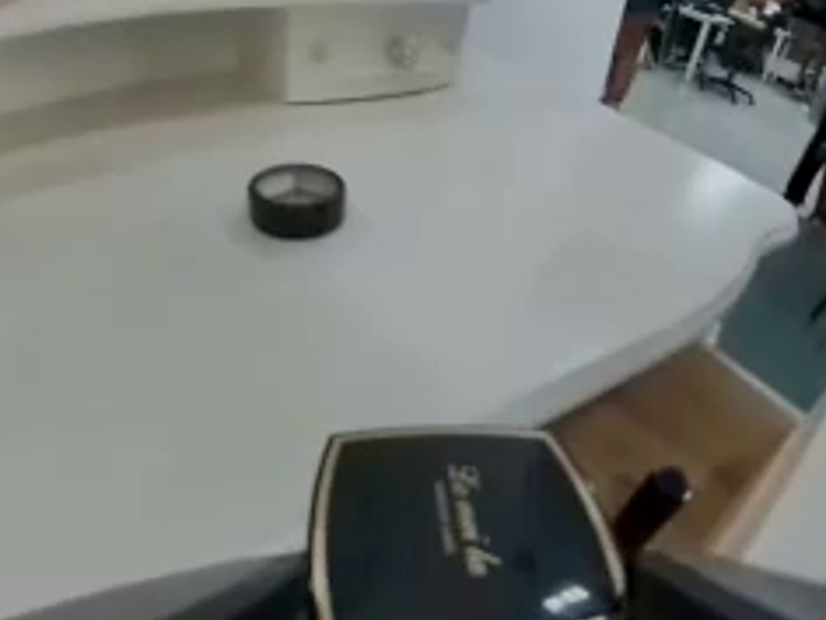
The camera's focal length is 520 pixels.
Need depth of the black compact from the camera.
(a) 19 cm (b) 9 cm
(b)
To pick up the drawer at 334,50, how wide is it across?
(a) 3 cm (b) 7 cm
(b)
